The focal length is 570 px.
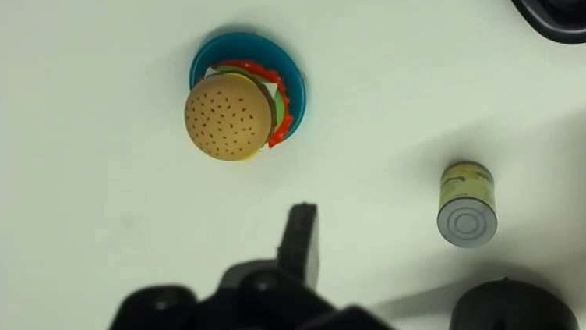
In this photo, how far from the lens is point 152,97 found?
508mm

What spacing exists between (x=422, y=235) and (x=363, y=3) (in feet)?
0.68

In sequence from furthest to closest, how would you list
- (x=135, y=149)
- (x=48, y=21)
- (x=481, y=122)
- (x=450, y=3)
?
(x=135, y=149)
(x=48, y=21)
(x=481, y=122)
(x=450, y=3)

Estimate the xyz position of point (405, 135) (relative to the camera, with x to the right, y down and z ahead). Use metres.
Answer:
(0.092, -0.024, 0.458)

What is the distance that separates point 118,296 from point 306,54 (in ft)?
1.13

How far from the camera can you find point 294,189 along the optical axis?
510 mm

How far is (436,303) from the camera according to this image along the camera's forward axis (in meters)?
0.52

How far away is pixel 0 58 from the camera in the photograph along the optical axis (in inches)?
21.01

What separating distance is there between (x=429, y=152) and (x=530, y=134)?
8.0 centimetres

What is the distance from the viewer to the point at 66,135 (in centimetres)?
55.1

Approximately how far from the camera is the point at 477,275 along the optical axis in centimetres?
49.9

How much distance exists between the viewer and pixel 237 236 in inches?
21.69

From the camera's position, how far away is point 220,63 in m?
0.46

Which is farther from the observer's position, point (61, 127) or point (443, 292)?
point (61, 127)

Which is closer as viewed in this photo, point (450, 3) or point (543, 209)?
point (450, 3)

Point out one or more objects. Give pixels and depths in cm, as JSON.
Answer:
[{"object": "can", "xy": [467, 204], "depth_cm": 40.1}, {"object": "pot", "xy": [513, 317], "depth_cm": 43.4}, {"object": "toy burger", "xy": [228, 118], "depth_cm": 42.0}]

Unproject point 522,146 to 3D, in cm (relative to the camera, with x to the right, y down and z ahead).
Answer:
(18.1, -1.5, 43.4)

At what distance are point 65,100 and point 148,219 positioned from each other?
13.2 cm
